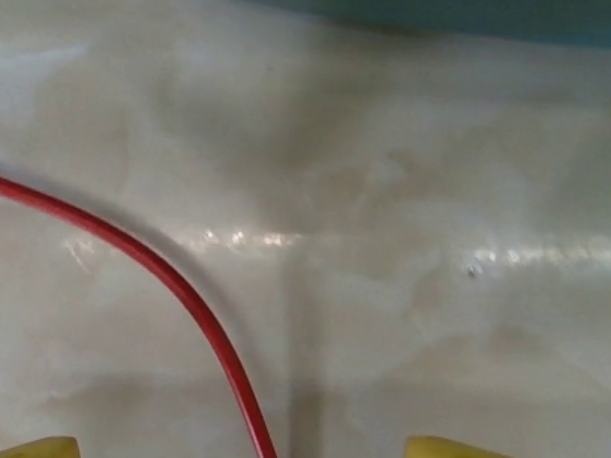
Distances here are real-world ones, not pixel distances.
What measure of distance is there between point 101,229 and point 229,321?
0.029 m

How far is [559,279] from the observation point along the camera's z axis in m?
0.102

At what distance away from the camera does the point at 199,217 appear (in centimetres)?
10.6

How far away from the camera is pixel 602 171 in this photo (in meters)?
0.101

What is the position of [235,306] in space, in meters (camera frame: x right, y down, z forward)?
(-0.013, 0.014, 0.106)

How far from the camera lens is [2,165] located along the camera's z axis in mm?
108

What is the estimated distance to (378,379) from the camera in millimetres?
104

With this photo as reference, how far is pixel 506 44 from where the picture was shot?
10.1cm

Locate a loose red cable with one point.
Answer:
(162, 277)

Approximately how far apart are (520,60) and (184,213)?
0.062m

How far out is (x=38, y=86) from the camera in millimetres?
107

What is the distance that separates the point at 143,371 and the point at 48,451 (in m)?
0.029

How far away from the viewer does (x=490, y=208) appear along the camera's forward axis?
102mm

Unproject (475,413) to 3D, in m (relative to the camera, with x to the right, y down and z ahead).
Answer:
(0.029, 0.032, 0.104)
